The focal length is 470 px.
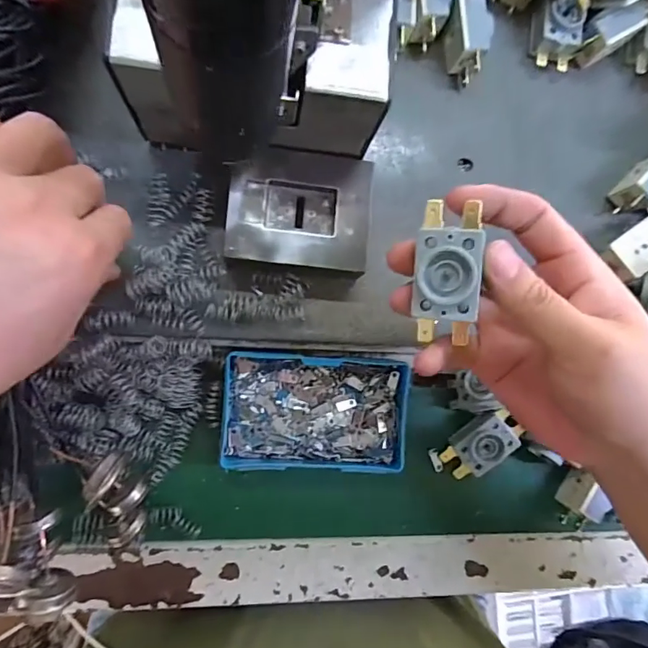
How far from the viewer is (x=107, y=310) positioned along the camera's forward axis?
256 millimetres

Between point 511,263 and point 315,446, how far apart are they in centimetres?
17.4

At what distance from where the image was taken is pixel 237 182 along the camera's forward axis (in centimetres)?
26.1

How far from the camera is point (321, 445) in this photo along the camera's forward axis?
30.2cm

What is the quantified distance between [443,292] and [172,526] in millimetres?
223

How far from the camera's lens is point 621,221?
0.314 m

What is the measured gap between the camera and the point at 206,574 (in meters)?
0.293

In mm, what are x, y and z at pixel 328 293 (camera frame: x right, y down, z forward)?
(2, -19, 286)

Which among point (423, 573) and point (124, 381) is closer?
point (124, 381)

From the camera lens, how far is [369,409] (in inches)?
12.07

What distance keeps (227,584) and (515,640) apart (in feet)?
1.388

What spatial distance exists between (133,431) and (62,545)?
76mm

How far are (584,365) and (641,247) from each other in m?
0.161

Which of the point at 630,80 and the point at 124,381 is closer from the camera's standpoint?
the point at 124,381

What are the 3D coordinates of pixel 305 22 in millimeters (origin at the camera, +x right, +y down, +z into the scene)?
(-8, -127, 196)

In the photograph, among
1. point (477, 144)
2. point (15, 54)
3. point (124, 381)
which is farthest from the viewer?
point (477, 144)

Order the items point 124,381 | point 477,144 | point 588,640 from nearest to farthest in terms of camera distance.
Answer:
point 124,381 < point 477,144 < point 588,640

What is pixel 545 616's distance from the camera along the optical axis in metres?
0.545

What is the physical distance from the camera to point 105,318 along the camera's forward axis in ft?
0.842

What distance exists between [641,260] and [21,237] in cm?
33.1

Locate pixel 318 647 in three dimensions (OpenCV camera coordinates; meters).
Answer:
(-0.003, 0.194, 0.280)

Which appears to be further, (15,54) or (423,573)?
(423,573)

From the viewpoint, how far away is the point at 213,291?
0.271m
